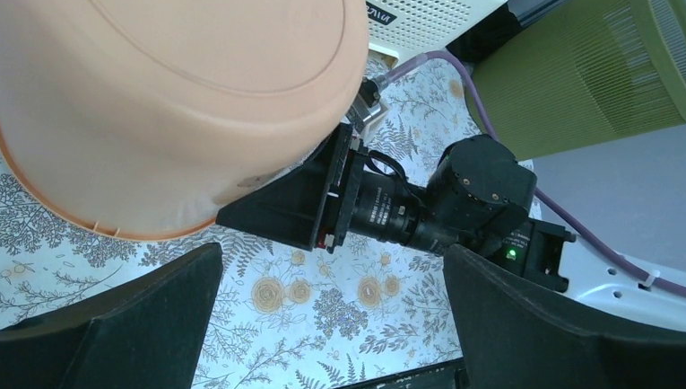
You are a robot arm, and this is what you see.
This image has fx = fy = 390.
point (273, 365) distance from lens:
41.7cm
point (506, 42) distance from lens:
75.6cm
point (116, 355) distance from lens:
7.8cm
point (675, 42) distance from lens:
66.6cm
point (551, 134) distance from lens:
68.3cm
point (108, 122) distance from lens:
16.8cm
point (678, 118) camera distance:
55.3cm
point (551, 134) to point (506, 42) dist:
21.0cm
